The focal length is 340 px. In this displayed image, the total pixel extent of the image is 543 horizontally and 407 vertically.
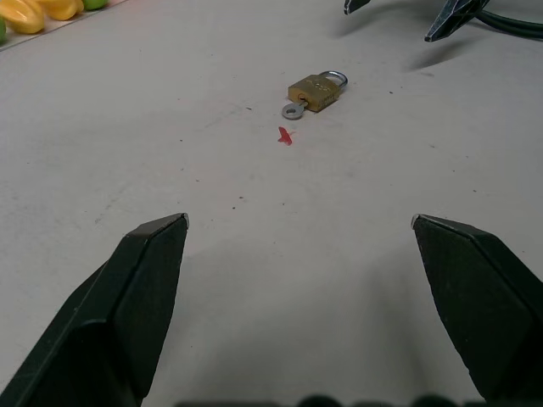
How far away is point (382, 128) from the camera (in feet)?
0.609

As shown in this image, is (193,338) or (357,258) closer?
(193,338)

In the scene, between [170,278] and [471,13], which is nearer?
[170,278]

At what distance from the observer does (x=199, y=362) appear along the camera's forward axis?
10.0cm

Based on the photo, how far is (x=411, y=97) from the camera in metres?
0.207

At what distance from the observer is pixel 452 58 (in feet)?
0.788

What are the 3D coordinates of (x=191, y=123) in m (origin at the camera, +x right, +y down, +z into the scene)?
(-0.044, -0.045, 0.183)

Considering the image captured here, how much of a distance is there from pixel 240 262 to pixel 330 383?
0.165ft

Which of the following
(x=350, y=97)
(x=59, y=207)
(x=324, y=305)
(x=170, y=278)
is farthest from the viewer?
(x=350, y=97)

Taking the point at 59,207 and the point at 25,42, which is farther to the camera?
the point at 25,42

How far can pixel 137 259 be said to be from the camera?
0.224ft

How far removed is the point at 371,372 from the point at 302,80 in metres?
0.163

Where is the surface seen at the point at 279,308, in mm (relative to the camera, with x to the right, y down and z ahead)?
(2, 35, 113)

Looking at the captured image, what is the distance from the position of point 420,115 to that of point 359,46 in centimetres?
9.1

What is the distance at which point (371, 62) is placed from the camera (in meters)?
0.234

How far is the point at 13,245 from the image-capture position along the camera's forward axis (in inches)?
4.97

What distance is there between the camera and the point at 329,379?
9.8 cm

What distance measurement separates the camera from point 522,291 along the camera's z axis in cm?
6.1

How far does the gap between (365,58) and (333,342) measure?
0.672 ft

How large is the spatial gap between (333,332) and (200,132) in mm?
121

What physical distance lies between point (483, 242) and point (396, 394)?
0.173ft

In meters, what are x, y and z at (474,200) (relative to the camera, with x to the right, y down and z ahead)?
(0.091, -0.002, 0.148)

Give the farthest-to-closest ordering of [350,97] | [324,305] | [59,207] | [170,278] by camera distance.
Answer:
1. [350,97]
2. [59,207]
3. [324,305]
4. [170,278]
